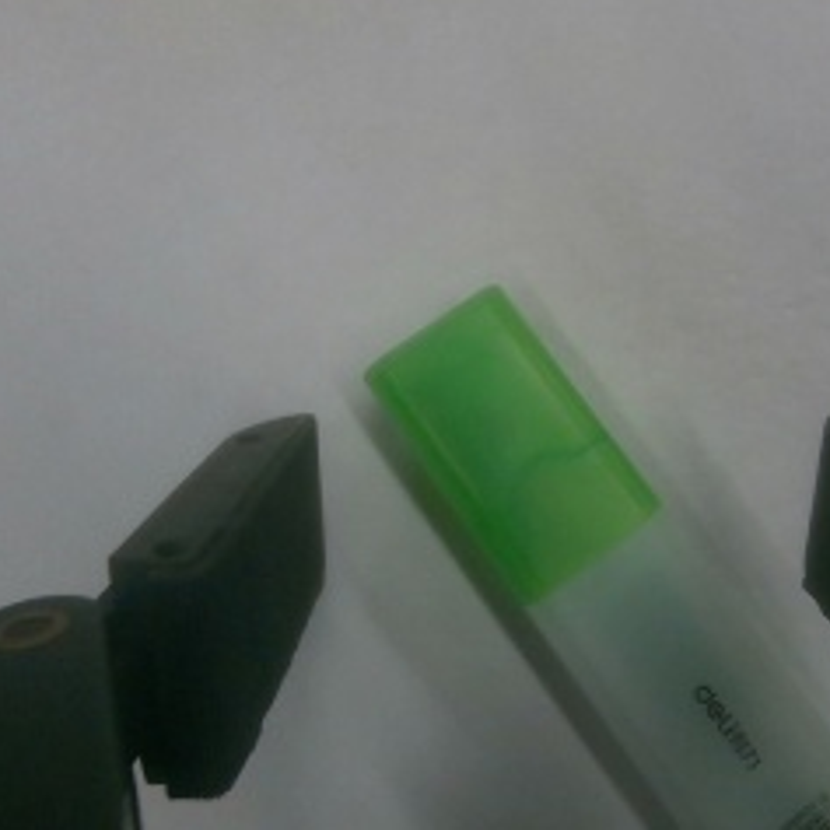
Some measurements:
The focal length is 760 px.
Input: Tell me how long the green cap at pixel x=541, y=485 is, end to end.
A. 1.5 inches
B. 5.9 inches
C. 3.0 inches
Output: A. 1.5 inches
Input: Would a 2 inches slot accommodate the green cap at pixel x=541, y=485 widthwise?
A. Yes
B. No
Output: A. Yes
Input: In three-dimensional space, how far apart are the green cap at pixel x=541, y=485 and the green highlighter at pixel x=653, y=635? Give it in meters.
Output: 0.025 meters
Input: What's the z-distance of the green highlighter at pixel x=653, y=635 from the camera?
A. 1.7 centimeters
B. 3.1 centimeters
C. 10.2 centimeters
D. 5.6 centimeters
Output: C. 10.2 centimeters
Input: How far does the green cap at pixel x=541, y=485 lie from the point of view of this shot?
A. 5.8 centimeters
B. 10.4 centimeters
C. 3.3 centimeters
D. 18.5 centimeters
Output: B. 10.4 centimeters
